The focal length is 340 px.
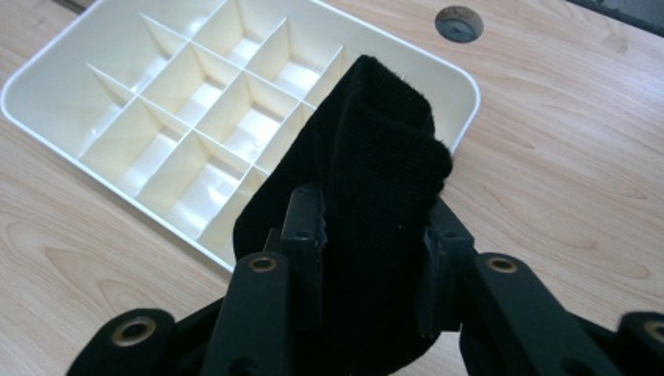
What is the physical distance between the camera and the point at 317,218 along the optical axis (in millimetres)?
82

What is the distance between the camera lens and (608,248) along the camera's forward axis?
273 millimetres

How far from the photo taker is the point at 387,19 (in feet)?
1.158

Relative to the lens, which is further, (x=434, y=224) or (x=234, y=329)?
(x=434, y=224)

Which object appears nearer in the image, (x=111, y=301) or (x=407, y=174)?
(x=407, y=174)

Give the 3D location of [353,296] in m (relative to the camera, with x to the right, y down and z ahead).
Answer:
(0.005, 0.027, 0.084)

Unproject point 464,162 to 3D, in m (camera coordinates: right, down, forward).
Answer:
(0.117, -0.022, 0.300)

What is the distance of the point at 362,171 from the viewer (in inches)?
2.99

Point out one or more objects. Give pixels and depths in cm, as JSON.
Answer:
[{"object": "folded black cloth", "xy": [376, 180], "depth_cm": 7.5}, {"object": "tray", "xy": [47, 110], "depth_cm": 26.7}]

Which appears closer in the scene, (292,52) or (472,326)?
(472,326)

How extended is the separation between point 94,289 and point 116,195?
0.257 feet

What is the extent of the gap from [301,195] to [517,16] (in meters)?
0.376

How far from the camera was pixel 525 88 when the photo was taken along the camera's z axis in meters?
0.324

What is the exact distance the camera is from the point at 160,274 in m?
0.271

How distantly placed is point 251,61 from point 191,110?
0.261 ft

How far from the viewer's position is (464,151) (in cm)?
30.3

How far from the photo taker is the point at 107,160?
0.275 metres

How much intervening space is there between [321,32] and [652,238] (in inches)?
12.56
